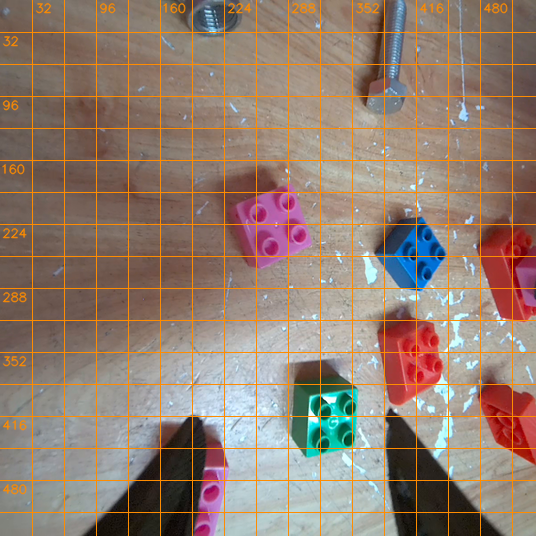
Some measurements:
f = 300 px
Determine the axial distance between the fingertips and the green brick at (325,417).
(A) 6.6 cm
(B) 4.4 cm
B
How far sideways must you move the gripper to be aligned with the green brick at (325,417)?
1.9 cm right
